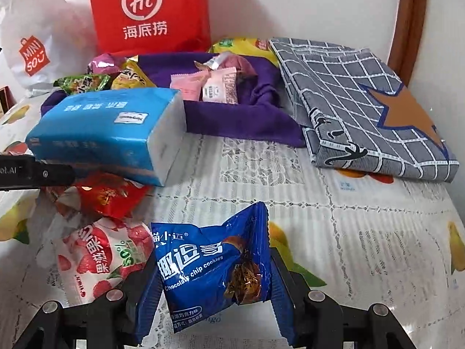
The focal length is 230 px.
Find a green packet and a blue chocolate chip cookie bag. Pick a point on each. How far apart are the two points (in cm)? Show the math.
Green packet: pixel (75, 84), depth: about 25.6 cm
Blue chocolate chip cookie bag: pixel (211, 268), depth: about 9.4 cm
Gap across the image: about 28.1 cm
Depth gap = 25.6 - 9.4 = 16.2 cm
Distance = sqrt(gap across the image^2 + depth gap^2) = sqrt(28.1^2 + 16.2^2) = 32.4 cm
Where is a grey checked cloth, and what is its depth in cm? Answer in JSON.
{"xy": [328, 79], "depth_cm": 30.4}
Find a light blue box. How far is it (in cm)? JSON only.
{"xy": [130, 132], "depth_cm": 15.5}
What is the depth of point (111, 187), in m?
0.161
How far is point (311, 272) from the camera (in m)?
0.142
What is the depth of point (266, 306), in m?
0.126
